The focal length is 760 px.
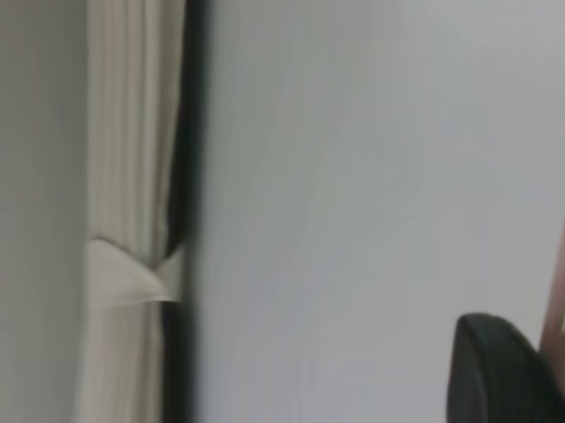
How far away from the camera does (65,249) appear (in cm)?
149.8

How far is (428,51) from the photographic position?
62.2 centimetres

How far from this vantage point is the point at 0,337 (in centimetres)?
146.0

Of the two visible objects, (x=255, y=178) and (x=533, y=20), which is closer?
(x=533, y=20)

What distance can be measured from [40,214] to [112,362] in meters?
0.406

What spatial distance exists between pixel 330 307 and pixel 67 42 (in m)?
0.964

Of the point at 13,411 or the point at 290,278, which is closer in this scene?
the point at 290,278

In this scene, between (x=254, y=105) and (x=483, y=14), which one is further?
(x=254, y=105)

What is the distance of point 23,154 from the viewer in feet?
4.823

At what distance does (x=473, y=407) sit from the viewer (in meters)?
0.116

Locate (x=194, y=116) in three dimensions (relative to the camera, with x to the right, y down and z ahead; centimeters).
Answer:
(-14.3, -15.6, 123.6)

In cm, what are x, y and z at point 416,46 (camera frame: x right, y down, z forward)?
(11.2, -13.8, 64.0)

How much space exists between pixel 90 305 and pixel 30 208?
334mm

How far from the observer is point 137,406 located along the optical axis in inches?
48.21

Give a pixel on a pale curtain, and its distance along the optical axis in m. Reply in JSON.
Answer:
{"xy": [135, 195], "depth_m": 1.205}

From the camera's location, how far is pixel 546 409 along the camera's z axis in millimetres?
95

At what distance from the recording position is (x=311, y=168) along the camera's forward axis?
822mm

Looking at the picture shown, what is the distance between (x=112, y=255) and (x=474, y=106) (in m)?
0.785
